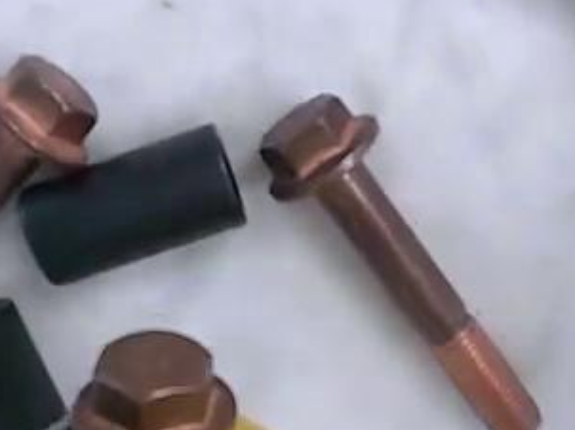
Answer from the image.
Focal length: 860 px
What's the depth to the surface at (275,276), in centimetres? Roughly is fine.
~16 centimetres

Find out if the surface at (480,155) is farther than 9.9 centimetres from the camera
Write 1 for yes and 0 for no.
1

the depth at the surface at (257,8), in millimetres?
~152 millimetres

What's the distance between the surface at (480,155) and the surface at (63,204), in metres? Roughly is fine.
~0.07 metres

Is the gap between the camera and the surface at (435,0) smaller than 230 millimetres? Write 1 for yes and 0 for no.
1

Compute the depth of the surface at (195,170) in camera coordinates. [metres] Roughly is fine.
~0.14 metres

